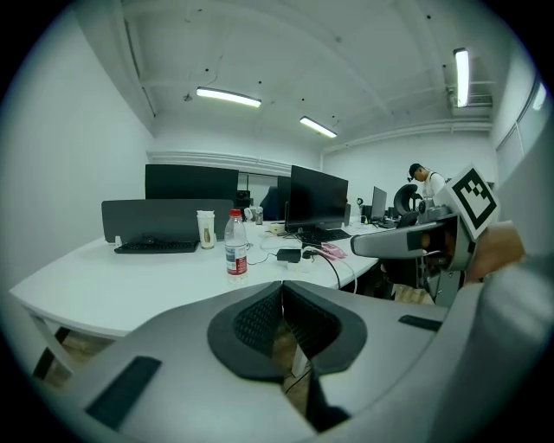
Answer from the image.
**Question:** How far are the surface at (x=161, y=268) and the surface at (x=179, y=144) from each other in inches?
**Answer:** 128.8 inches

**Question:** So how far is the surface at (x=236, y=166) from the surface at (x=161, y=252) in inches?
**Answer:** 119.2 inches

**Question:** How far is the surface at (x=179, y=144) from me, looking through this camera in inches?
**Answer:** 91.0 inches

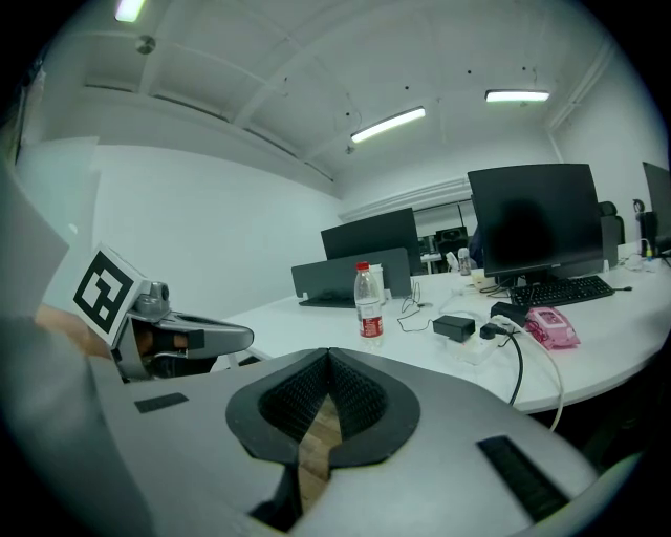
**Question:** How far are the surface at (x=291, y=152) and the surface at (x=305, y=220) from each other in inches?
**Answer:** 55.3 inches

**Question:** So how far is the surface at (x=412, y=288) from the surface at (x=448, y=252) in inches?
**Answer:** 80.0 inches

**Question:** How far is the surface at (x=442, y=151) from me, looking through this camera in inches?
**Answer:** 87.9 inches

